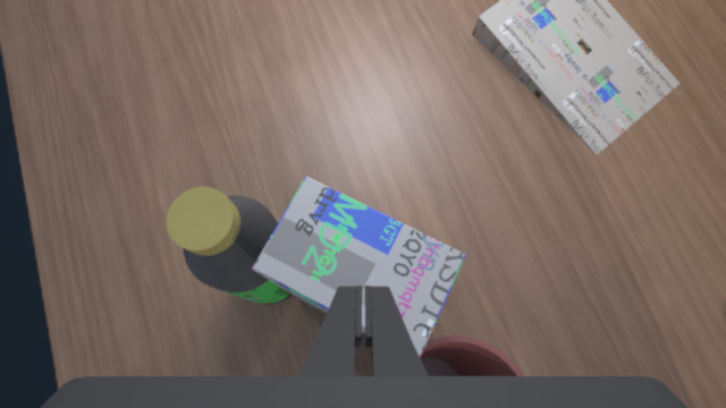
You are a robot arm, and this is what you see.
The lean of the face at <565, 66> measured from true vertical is 81 degrees.
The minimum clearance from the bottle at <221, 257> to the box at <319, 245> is 0.005 metres.
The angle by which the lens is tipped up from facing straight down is 17 degrees.
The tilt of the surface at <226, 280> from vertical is 23 degrees.
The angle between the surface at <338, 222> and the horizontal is 0 degrees.
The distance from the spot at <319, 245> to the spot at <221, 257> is 0.054 metres.
